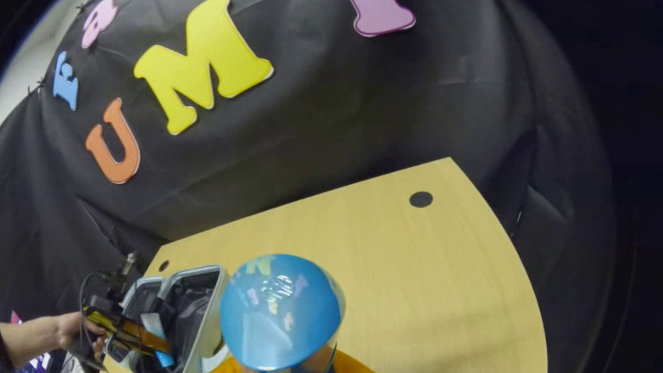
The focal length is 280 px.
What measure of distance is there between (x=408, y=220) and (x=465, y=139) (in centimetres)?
38.6

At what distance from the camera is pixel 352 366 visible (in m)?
0.10

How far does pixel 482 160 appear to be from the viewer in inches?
30.91

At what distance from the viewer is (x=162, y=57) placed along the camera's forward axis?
58.0 cm

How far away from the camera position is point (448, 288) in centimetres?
39.7

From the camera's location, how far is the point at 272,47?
0.61m

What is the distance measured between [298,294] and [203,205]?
900mm

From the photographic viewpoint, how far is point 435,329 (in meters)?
0.34

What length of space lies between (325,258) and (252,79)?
1.736ft

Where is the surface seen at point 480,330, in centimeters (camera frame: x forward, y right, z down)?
(31.1, 22.9, 21.2)

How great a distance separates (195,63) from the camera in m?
0.61

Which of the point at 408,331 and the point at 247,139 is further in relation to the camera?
the point at 247,139

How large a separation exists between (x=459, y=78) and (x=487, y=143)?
238mm

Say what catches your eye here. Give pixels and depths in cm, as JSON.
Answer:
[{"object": "blue-capped bottle", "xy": [279, 327], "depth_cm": 6.1}, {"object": "wooden table", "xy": [424, 302], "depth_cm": 39.0}]

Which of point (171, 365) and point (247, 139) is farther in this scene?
point (247, 139)

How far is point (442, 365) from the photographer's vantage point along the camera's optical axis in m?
0.28

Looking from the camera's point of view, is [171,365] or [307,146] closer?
[171,365]

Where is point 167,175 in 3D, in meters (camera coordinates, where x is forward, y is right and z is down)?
(0.792, -0.517, -0.069)
